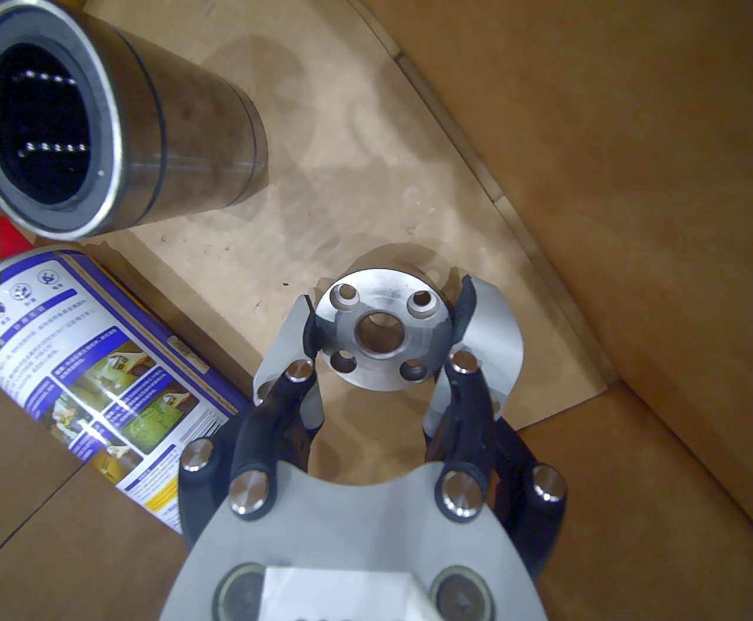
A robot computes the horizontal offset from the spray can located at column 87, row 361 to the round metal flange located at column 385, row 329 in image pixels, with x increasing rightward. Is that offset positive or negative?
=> Positive.
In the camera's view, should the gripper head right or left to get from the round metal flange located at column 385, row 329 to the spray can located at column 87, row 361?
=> Left.
